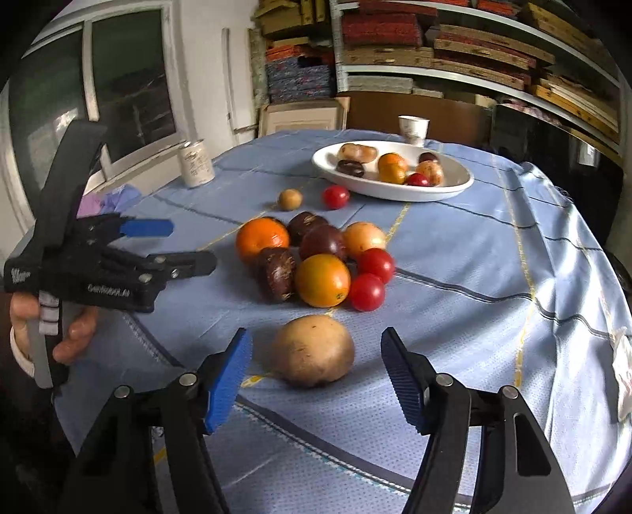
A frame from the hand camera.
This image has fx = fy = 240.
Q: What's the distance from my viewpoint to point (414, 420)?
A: 68mm
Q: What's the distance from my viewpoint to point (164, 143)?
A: 1110mm
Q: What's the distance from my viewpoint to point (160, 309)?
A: 170mm
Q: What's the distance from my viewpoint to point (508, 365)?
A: 121mm
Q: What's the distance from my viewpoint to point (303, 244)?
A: 197mm
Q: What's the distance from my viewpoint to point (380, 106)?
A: 1162mm
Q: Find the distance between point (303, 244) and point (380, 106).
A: 1398mm
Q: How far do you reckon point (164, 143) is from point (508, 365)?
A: 1673mm
